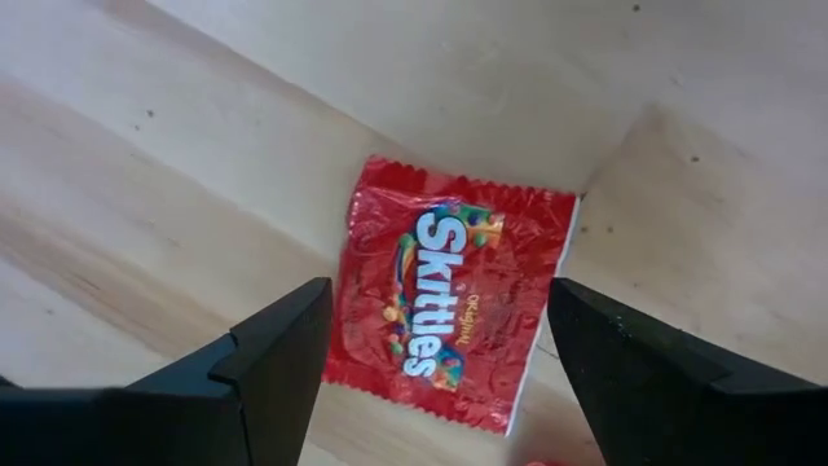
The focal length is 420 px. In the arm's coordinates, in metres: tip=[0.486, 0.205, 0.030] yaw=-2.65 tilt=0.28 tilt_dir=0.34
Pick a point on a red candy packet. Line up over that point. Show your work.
Red candy packet: at (456, 246)
Spot straight below the gripper: (465, 271)
Error right in the picture ≈ -0.004 m
Error up in the picture ≈ 0.008 m
Picture right, in the arm's axes = (cos(yaw), sin(yaw)) = (cos(-2.65), sin(-2.65)) = (-0.882, -0.472)
Picture up, in the arm's axes = (-sin(yaw), cos(yaw)) = (0.472, -0.882)
Move = error right * picture right + error up * picture up = -0.004 * (-0.882, -0.472) + 0.008 * (0.472, -0.882) = (0.007, -0.005) m
New position = tip + move = (0.486, 0.205) + (0.007, -0.005) = (0.493, 0.200) m
Distance to move = sqrt(0.007^2 + (-0.005)^2) = 0.009 m
Already lined up (within 0.02 m)? 0.009 < 0.02, so yes
